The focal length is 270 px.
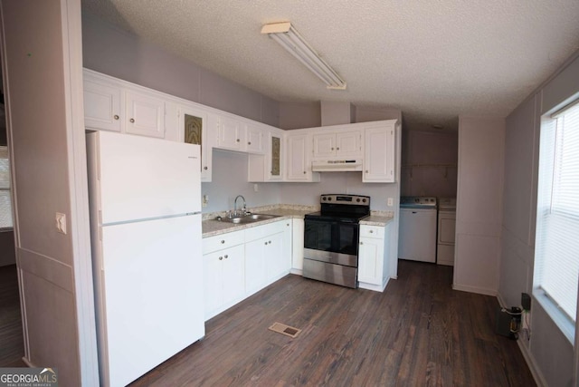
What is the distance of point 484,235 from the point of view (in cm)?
341

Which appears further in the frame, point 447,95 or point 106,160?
point 447,95

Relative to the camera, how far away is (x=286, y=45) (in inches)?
84.5

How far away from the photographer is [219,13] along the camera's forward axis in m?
1.93

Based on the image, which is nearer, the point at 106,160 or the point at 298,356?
the point at 106,160

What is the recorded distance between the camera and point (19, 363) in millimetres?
2117

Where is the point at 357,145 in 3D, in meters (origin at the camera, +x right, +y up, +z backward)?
(0.94, 0.66, -3.71)

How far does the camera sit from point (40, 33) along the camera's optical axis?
1603 millimetres

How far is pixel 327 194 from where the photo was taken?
13.9 feet

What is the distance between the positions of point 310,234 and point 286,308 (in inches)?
43.6

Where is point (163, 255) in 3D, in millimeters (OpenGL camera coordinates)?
(-927, -452, -1990)

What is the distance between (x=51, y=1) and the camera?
1.53m

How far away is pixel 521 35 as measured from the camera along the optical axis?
63.9 inches

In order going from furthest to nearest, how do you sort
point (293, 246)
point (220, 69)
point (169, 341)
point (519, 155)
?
point (293, 246) → point (220, 69) → point (519, 155) → point (169, 341)

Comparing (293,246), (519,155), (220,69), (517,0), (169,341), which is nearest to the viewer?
(517,0)

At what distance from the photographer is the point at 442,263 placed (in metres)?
4.57

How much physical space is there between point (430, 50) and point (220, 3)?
1523 mm

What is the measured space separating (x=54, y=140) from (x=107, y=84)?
0.70 meters

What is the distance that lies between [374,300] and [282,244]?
1.36 m

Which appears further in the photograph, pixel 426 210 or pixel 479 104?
pixel 426 210

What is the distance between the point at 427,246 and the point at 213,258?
370 centimetres

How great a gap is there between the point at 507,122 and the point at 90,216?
4151 mm

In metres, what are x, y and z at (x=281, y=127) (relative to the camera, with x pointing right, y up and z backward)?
(-0.13, 1.12, -4.59)
